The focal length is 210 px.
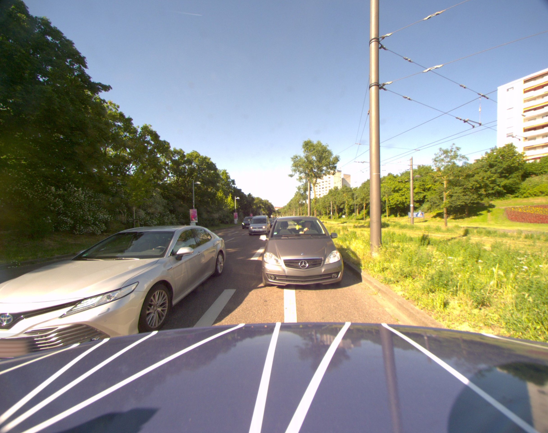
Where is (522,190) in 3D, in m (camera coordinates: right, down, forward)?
(41.34, -4.33, 33.24)

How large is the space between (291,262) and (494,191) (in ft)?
163

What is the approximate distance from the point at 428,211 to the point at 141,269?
53.8 metres

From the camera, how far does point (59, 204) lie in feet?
45.7

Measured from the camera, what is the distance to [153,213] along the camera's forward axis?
23.8 meters

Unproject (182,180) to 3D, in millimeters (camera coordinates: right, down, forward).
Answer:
(-14835, -5791, 33887)

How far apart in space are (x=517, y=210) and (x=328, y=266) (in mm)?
44700

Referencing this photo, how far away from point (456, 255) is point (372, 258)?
2.33 metres

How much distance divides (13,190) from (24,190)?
1.36 m

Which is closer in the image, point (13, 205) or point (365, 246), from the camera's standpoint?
point (365, 246)

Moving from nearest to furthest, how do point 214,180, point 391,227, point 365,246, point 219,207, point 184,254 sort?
point 184,254, point 365,246, point 391,227, point 214,180, point 219,207

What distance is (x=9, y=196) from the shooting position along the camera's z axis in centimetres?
1204

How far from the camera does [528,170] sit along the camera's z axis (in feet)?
114

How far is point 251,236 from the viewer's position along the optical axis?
62.7 ft

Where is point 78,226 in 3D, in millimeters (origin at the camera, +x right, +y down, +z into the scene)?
(-13337, 667, 14423)

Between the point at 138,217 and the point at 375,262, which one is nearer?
the point at 375,262

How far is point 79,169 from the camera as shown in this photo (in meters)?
11.3

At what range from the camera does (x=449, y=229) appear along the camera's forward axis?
15336mm

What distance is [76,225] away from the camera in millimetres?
14517

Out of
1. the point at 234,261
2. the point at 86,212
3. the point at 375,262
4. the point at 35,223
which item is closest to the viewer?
the point at 375,262

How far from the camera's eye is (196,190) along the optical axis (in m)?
30.8

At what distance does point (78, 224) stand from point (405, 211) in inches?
2341

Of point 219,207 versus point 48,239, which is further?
point 219,207
